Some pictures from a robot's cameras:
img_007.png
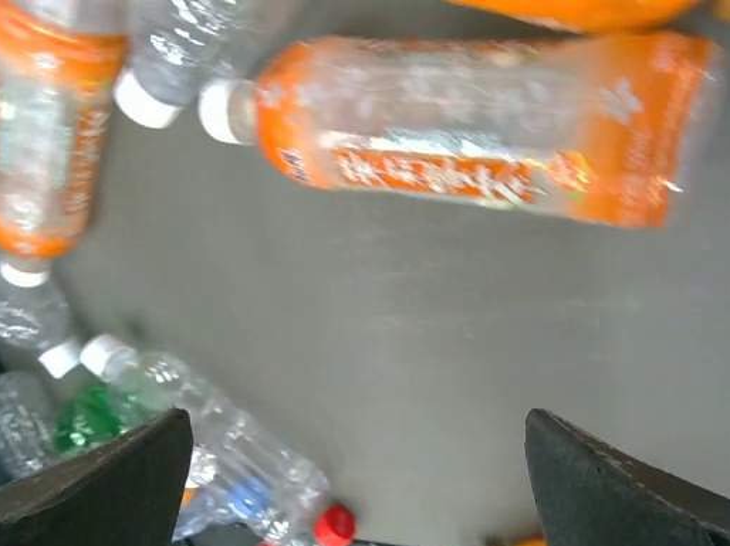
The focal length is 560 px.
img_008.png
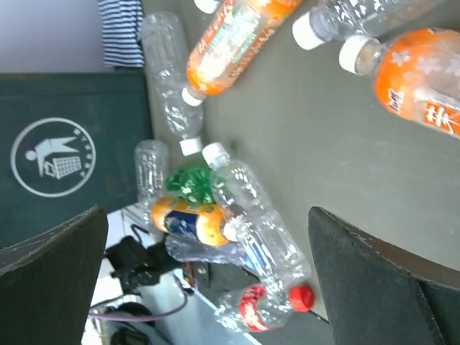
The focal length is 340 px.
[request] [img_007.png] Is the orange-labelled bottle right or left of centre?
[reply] left
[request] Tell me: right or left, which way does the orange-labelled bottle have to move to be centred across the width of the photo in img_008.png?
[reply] left
